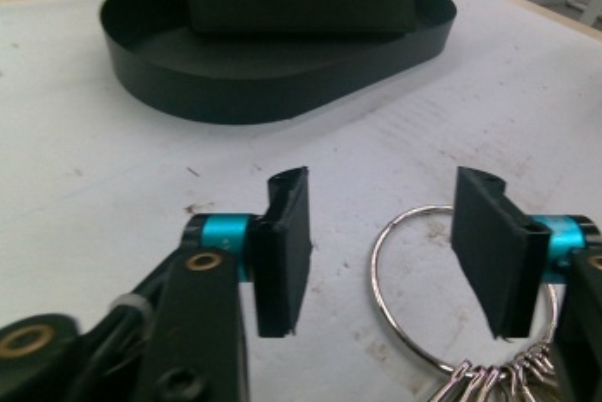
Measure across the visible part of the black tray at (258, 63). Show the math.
Real size ≈ 23.5 cm
Edge pixels: (111, 55), (435, 55)
Size in the image = 435 - 111 = 324 px
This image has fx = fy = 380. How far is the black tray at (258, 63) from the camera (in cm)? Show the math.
Distance from the camera = focal length · real size / size in the image = 380 · 23.5 / 324 = 27.6 cm
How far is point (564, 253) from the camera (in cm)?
7.9
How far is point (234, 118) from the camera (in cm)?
21.4
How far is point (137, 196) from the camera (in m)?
0.17
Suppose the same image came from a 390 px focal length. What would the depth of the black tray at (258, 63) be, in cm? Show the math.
Distance from the camera = focal length · real size / size in the image = 390 · 23.5 / 324 = 28.3 cm
